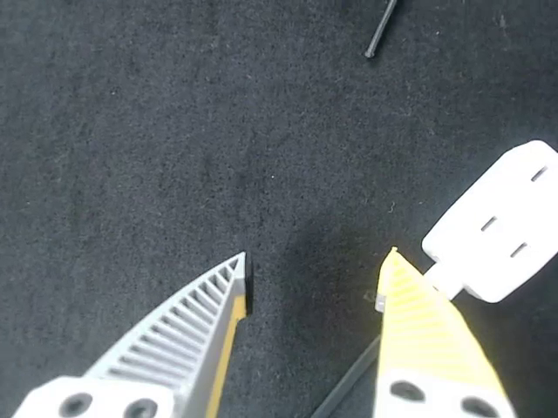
What's the camera depth reading for the white socket seen at (x=497, y=222)? Answer: Roughly 12.7 cm.
How far away does the surface at (x=81, y=143) sit from the point where this was shot? Answer: Close to 16.3 cm.
the surface at (x=98, y=387) vs the surface at (x=418, y=223), which is further away Answer: The surface at (x=418, y=223), it's more distant.
Estimate the camera's range to the surface at (x=547, y=124). Answer: Its depth is about 14.7 cm.
depth from camera for the surface at (x=85, y=58) Answer: It's about 16.7 cm away.
Estimate the camera's range to the surface at (x=302, y=135). Answer: Roughly 15.5 cm.
Find the depth of the surface at (x=190, y=361). Answer: Depth: 8.6 cm.
Calculate the distance from the white socket seen at (x=497, y=222) to the surface at (x=85, y=58). Answer: Best guess: 16.9 cm.
